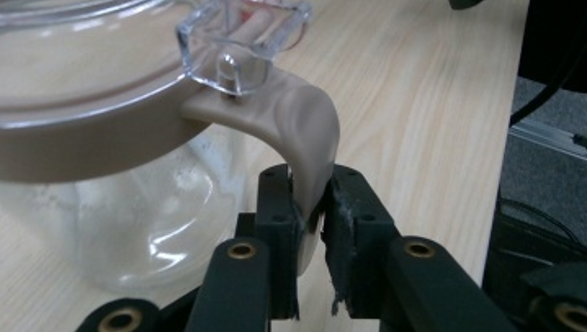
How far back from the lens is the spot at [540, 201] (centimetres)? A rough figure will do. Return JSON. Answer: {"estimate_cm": 91}
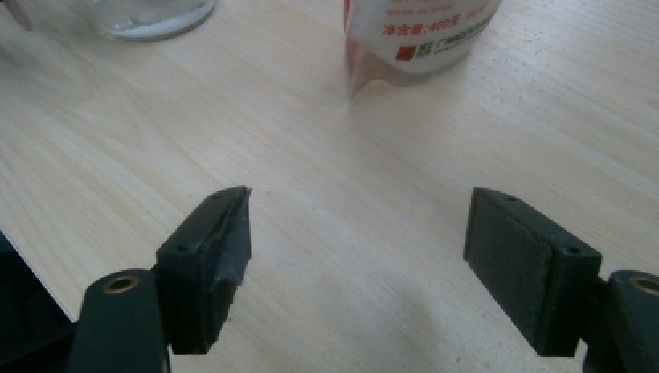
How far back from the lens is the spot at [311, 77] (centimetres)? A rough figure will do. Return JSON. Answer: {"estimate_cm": 19}
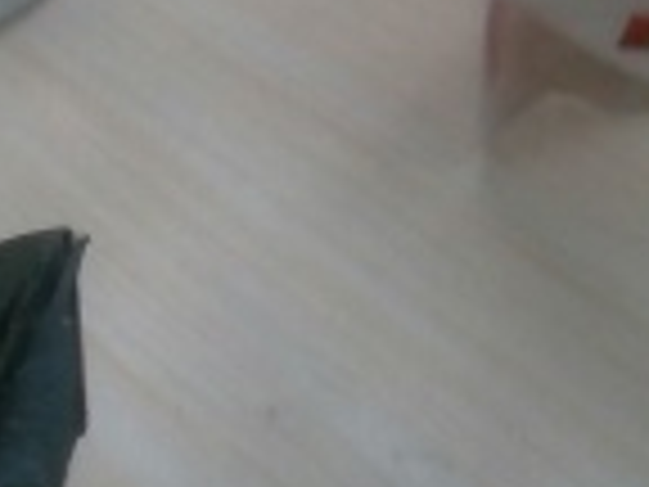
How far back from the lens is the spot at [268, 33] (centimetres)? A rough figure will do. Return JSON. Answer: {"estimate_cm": 21}
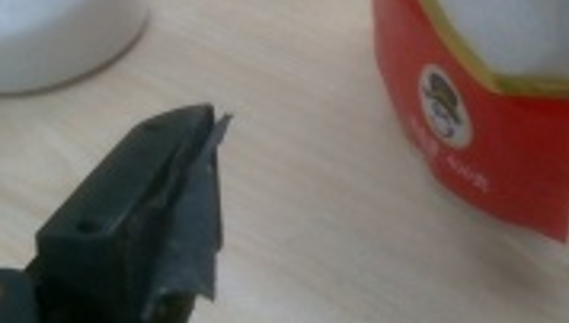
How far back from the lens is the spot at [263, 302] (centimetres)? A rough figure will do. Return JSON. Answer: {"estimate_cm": 19}
